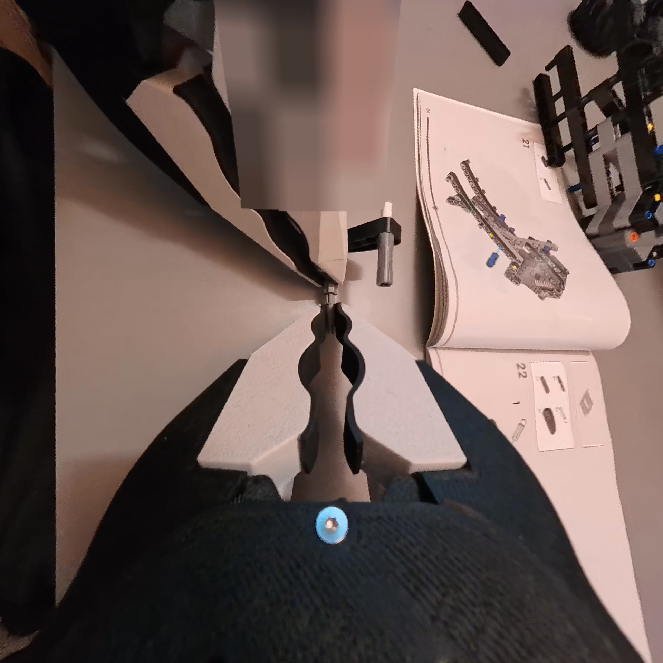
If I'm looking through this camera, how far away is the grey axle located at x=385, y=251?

12.8 cm.

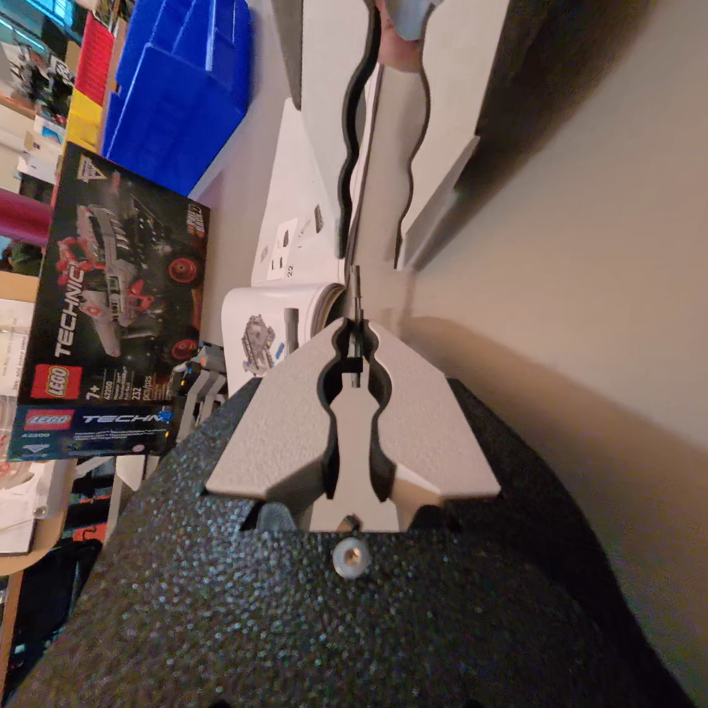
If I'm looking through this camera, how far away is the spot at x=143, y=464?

43.9 cm.

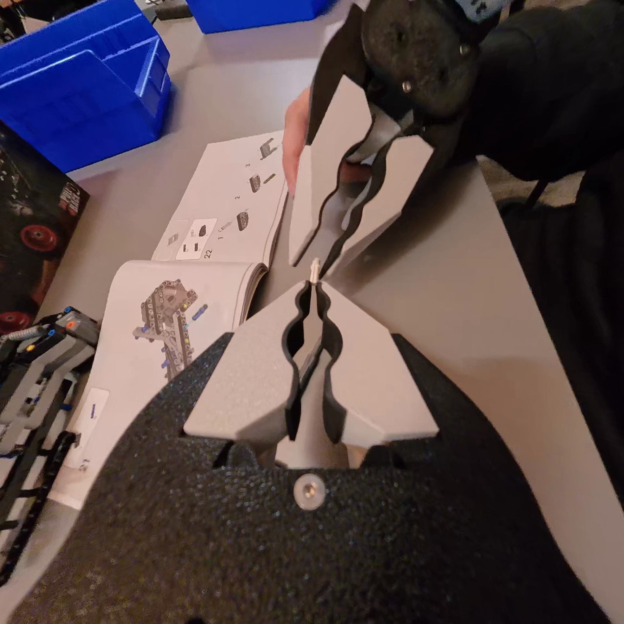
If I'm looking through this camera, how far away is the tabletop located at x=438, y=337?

16.9 cm.

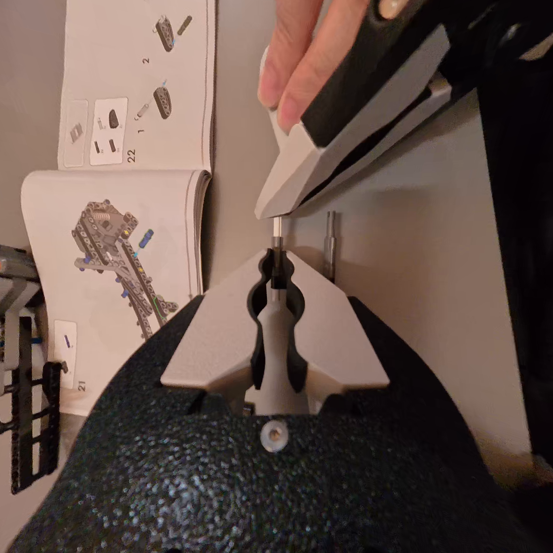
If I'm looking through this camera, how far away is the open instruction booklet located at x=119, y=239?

16.0 cm.

